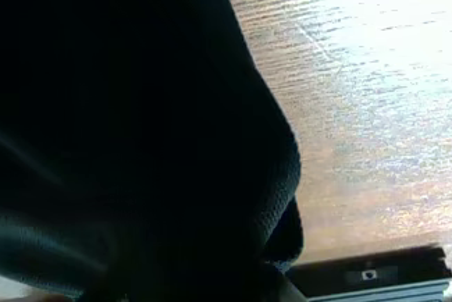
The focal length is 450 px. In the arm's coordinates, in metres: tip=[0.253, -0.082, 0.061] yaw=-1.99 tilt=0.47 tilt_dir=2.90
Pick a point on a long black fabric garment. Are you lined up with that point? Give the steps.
Long black fabric garment: pixel (20, 123)
Spot straight below the gripper: (174, 52)
Offset right in the picture: about -0.049 m
Offset up in the picture: about -0.013 m
Picture right, in the arm's axes = (cos(yaw), sin(yaw)) = (cos(-1.99), sin(-1.99)) = (-0.407, -0.913)
Picture up, in the arm's axes = (-sin(yaw), cos(yaw)) = (0.913, -0.407)
Move = offset right * picture right + offset up * picture up = -0.049 * (-0.407, -0.913) + (-0.013) * (0.913, -0.407) = (0.008, 0.050) m
New position = tip + move = (0.253, -0.082) + (0.008, 0.050) = (0.261, -0.032) m
Length of the move = sqrt(0.008^2 + 0.050^2) = 0.051 m
Lined up (within 0.02 m)? 0.051 >= 0.02, so no
